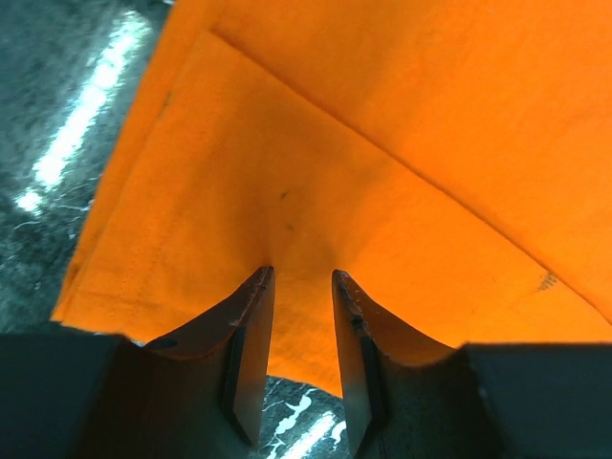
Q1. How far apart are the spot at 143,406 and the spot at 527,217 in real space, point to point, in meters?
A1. ~0.179 meters

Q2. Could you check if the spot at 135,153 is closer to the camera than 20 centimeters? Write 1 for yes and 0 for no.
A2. 1

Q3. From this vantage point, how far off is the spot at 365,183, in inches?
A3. ~5.7 inches

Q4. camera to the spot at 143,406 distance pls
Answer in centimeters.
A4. ~4.0 centimeters

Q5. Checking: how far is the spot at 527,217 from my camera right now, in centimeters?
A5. ~17.1 centimeters

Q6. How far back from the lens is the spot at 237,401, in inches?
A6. ~2.9 inches

